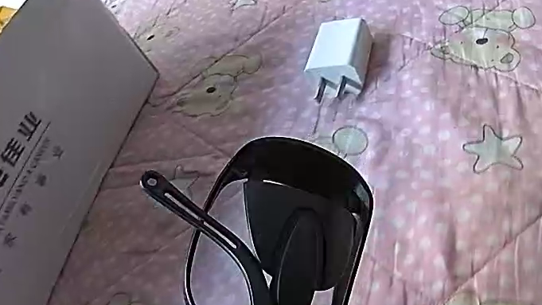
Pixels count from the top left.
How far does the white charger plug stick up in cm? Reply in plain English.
Its top is 1.8 centimeters up.
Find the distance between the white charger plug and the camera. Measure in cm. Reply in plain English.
Maybe 25.8 centimeters.
